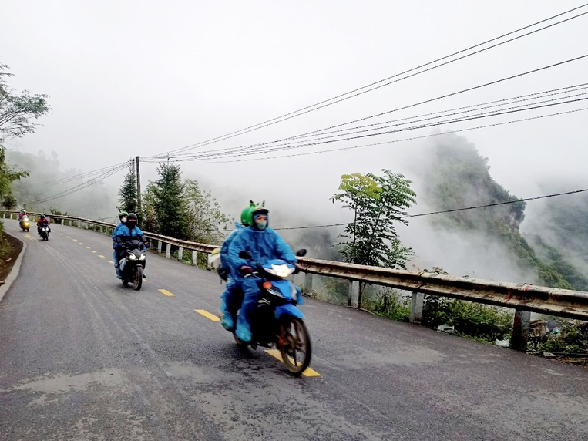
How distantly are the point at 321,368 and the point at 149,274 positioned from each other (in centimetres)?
1040

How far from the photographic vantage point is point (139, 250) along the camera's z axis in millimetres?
11035

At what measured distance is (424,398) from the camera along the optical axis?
3.94 m

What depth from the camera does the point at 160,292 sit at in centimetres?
1022

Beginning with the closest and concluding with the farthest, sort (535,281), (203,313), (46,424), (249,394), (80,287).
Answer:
(46,424)
(249,394)
(203,313)
(80,287)
(535,281)

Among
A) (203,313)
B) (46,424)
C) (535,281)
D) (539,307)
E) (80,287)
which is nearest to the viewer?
(46,424)

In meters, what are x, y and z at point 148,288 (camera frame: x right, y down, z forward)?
(-3.63, 1.70, 10.82)

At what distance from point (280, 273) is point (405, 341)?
8.54 ft

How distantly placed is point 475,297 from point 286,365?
3.60 metres

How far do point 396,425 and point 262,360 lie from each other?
208cm

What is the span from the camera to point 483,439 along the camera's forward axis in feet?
10.4

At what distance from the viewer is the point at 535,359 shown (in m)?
5.58

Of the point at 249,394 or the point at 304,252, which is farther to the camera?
the point at 304,252

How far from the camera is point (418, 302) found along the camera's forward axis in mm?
7892

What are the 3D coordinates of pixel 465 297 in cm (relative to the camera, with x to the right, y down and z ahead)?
(273, 123, 695)

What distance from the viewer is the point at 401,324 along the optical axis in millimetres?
7560

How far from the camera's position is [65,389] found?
3980 millimetres

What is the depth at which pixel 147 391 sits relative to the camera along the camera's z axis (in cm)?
397

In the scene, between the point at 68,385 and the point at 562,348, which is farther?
the point at 562,348

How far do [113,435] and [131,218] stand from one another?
28.8 ft

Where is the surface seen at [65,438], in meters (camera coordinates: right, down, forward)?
(-1.61, 1.54, 3.07)

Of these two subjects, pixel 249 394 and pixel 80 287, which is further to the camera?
pixel 80 287

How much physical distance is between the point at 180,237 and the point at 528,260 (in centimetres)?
6610
